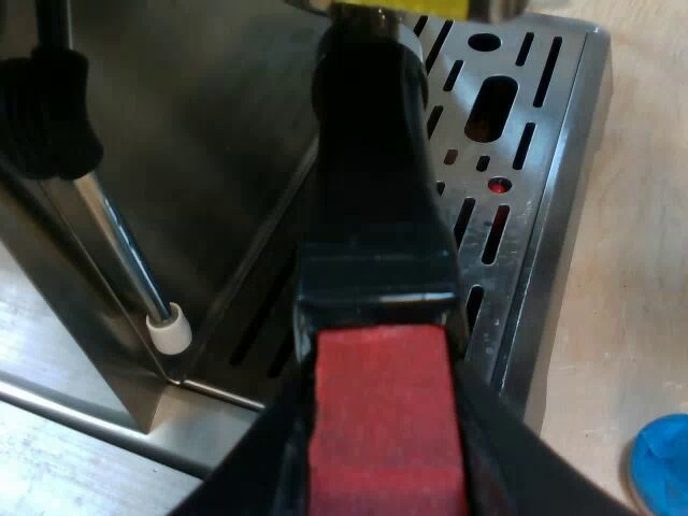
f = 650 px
(1) How much distance separates the camera from the blue tamper near (661, 473) in millimetres?
Solution: approximately 256mm
(2) Depth reading at the point at (514, 159) in millimetres?
Solution: approximately 314mm
(3) Does the pale wooden table near (634, 269) sit beyond the 700mm mark from the camera?
Solution: nope
(4) The pale wooden table near (634, 269) from the blue tamper near (661, 473), distance in millimetres?
Solution: approximately 120mm
(5) Distance of the point at (572, 444) from camera < 200mm?
Solution: nope
